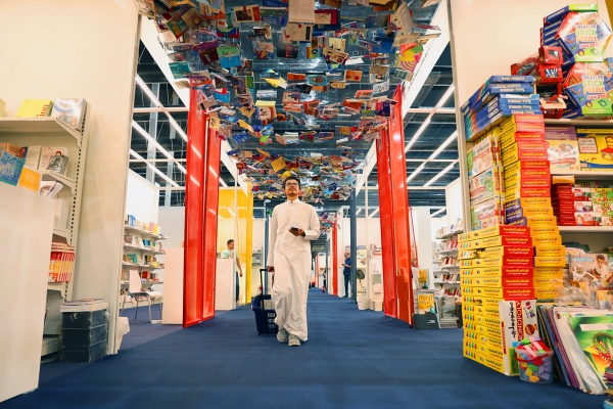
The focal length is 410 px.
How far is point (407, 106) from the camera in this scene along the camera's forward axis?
6.79 metres

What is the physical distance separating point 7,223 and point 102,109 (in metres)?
1.96

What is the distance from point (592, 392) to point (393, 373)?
1.04m

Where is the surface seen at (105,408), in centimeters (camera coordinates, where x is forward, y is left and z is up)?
(186, 92, -93)

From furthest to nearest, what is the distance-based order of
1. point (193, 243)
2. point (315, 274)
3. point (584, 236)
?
point (315, 274), point (193, 243), point (584, 236)

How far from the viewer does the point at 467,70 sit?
3.62 m

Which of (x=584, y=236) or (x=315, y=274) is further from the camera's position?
(x=315, y=274)

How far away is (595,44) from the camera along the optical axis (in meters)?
3.23

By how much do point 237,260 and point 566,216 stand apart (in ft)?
24.0

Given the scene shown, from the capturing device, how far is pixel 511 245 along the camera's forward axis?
2598mm

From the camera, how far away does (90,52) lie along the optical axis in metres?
3.82

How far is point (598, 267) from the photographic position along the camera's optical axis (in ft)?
9.36

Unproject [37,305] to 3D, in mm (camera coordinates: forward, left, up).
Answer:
(2248, 1489, -556)

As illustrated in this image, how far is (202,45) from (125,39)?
827 millimetres

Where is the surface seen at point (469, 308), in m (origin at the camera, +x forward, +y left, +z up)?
(3.04, -1.22, -0.78)

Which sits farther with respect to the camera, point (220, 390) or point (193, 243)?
point (193, 243)

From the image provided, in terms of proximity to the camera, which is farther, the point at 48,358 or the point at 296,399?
the point at 48,358

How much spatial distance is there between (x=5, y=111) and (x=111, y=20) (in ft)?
4.26

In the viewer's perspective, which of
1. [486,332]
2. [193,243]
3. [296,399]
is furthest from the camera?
[193,243]

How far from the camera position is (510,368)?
8.11 ft

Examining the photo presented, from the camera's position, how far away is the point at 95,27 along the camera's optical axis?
3.88 m

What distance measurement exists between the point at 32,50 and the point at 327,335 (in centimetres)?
411

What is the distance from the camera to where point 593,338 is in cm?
220
